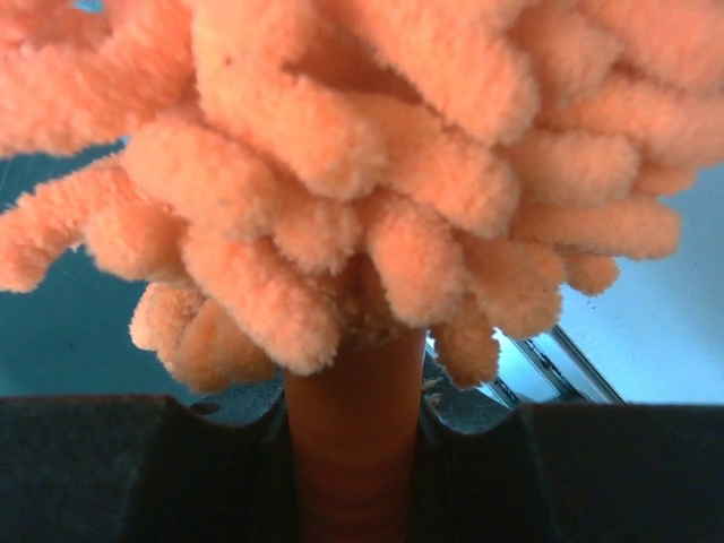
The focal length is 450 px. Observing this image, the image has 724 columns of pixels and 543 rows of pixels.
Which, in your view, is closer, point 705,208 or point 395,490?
point 395,490

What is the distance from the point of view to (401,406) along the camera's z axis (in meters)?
0.077

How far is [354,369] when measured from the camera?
72mm

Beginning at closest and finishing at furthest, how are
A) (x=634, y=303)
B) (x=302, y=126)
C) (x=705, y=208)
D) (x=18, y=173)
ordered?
(x=302, y=126), (x=705, y=208), (x=634, y=303), (x=18, y=173)

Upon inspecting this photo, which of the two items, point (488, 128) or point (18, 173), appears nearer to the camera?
point (488, 128)

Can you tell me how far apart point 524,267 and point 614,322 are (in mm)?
205

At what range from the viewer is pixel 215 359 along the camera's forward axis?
0.068 meters

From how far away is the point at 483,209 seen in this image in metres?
0.054

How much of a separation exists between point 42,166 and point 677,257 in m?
0.400

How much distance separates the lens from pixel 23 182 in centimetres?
32.2

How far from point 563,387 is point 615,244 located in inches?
8.46

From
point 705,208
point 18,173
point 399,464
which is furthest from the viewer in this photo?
point 18,173

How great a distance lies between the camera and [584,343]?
242mm

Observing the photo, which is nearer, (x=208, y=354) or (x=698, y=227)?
(x=208, y=354)

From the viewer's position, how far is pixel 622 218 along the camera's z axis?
0.063 metres

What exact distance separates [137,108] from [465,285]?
0.047 m

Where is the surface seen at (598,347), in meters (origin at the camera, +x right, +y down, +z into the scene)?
(0.129, 0.039, 0.240)

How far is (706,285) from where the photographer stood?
0.214m

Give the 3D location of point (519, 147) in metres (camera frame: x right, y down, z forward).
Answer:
(0.020, -0.016, 0.057)

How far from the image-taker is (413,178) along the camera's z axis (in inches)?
2.16

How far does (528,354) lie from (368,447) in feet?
0.655

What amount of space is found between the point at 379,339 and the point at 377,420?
0.017 m

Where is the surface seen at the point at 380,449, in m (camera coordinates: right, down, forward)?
(0.004, 0.031, 0.079)
